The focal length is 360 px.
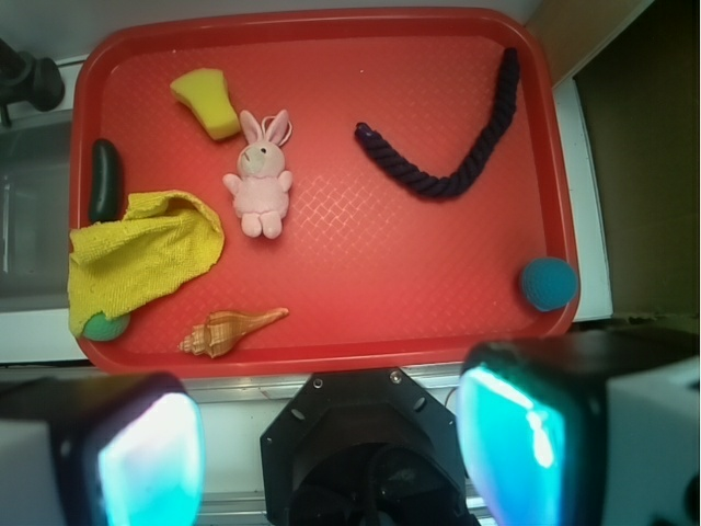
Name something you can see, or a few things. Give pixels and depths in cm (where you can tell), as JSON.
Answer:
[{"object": "rope", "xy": [475, 163]}, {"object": "bunny", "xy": [260, 181], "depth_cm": 28.3}]

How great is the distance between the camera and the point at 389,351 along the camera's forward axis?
11.60 inches

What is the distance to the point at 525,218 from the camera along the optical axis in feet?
1.05

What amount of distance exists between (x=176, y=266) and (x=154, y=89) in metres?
0.17

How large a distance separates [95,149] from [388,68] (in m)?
0.27

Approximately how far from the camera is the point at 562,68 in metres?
0.31

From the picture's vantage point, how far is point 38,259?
31.5 cm

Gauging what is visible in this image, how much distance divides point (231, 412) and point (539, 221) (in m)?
0.32

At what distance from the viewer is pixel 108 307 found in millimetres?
283

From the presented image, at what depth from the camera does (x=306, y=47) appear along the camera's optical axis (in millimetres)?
330

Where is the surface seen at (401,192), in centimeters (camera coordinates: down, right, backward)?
(-6.7, 6.0, -31.9)

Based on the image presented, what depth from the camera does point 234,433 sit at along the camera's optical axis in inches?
11.99

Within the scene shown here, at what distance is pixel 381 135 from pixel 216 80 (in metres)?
0.15

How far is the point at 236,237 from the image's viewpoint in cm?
31.2

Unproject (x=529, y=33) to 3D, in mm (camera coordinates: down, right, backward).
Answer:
(-227, 190, -328)
